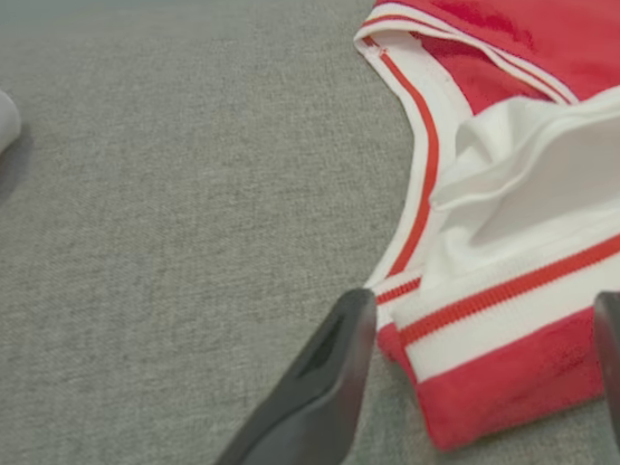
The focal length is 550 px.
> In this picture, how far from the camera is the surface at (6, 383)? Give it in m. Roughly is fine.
0.15 m
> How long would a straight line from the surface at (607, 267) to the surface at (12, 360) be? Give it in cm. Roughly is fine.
14 cm
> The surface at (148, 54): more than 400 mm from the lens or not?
no
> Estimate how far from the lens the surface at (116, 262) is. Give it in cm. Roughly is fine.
17 cm
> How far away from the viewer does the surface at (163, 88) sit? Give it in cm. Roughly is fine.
24 cm
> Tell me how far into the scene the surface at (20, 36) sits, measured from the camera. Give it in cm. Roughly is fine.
32 cm
